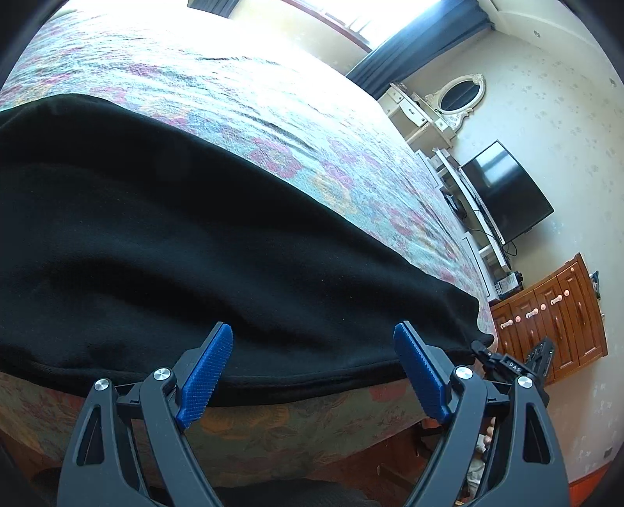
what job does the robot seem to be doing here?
It looks like it's handling or folding a piece of laundry on a bed.
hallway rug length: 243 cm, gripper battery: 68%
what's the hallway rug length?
243 cm
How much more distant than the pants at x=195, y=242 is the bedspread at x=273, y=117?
approximately 18cm
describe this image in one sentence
A wrist camera view of a bedroom with a black garment or cloth laid across a floral bedspread, gripper fingers with blue pads in front, and furniture along the far wall.
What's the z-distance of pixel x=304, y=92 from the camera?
approximately 49cm
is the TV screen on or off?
Looks off, screen is dark
